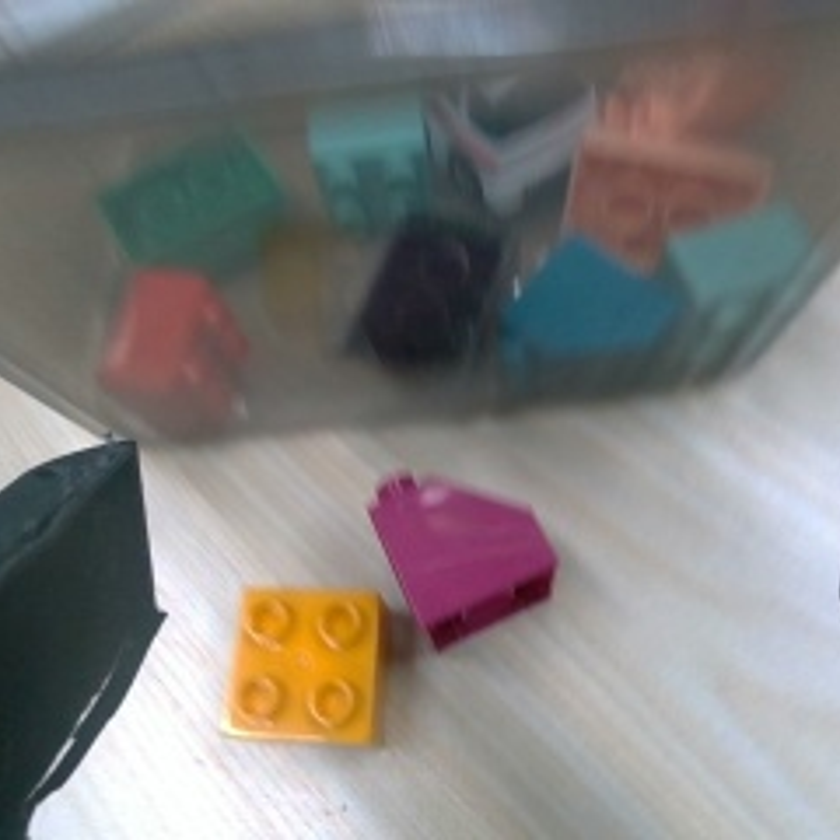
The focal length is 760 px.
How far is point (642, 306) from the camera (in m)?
0.158
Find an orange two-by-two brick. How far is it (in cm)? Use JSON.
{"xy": [306, 666], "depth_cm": 16.2}
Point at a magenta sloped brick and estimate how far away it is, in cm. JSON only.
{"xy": [467, 558], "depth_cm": 15.7}
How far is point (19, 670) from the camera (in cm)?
6.5
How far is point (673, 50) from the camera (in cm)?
8.6
